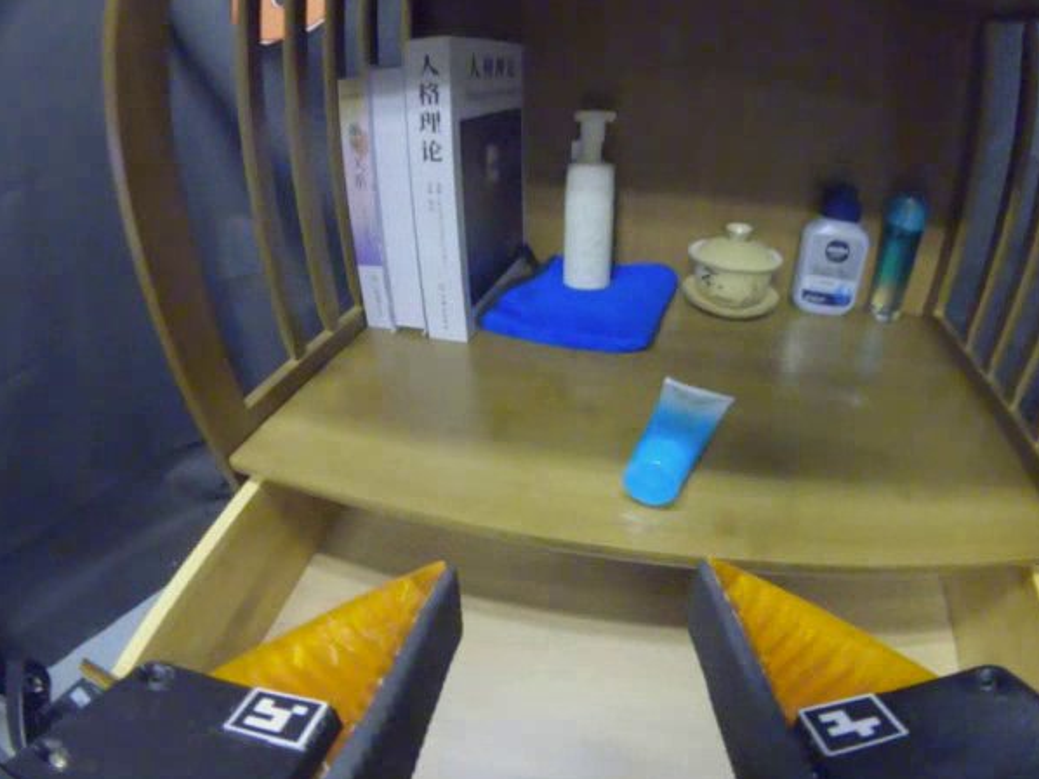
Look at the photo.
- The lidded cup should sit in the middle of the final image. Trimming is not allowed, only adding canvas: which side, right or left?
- right
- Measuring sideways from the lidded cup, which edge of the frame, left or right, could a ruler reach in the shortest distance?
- right
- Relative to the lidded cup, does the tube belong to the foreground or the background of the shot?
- the foreground
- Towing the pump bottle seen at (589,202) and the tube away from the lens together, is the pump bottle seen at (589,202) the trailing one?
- no
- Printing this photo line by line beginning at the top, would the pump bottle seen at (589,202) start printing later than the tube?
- no
